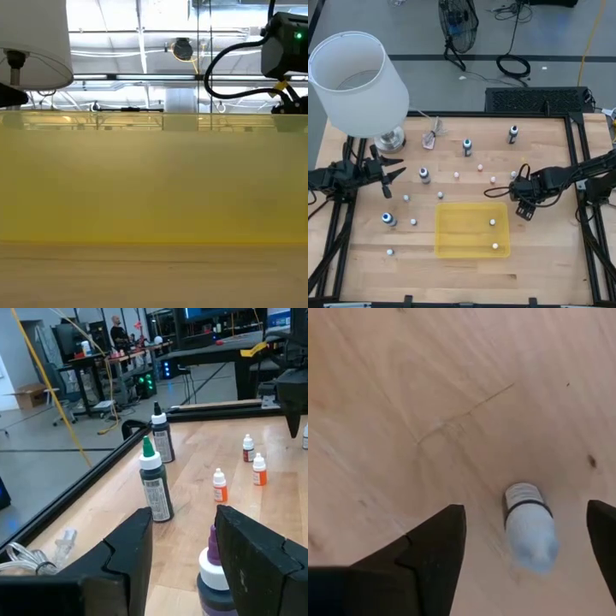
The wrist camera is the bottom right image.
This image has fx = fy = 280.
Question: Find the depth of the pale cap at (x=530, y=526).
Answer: 8.6 centimeters

